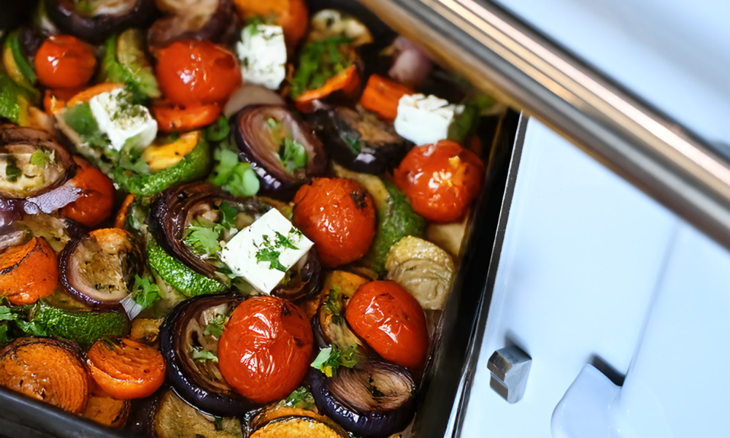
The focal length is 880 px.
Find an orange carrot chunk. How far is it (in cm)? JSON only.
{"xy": [125, 368], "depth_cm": 28.4}
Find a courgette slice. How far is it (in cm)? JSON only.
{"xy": [80, 323], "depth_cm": 29.5}
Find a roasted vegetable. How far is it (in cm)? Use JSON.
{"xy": [201, 353], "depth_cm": 29.4}
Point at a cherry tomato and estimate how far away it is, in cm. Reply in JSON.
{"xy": [266, 348], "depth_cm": 28.4}
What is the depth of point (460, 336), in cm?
30.0
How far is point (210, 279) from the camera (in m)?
0.309
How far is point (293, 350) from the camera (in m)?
0.289
